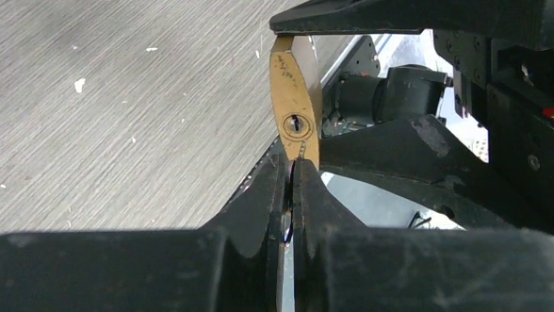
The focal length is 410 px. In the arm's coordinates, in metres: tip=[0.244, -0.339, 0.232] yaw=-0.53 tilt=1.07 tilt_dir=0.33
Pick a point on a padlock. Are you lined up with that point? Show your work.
Padlock: at (294, 106)
Going straight down, the gripper lands at: (285, 162)
Error right in the image: about 0.026 m
Error up in the image: about 0.017 m
Image right, in the arm's axes = (cos(yaw), sin(yaw)) = (cos(-0.53), sin(-0.53)) = (0.863, -0.506)
Image up, in the arm's axes = (-sin(yaw), cos(yaw)) = (0.506, 0.863)
Move = error right * image right + error up * image up = 0.026 * (0.863, -0.506) + 0.017 * (0.506, 0.863) = (0.031, 0.002) m
New position = tip + move = (0.244, -0.339) + (0.031, 0.002) = (0.275, -0.337) m
Length of the move = sqrt(0.031^2 + 0.002^2) = 0.031 m
Lined up (within 0.02 m)? 0.031 >= 0.02, so no
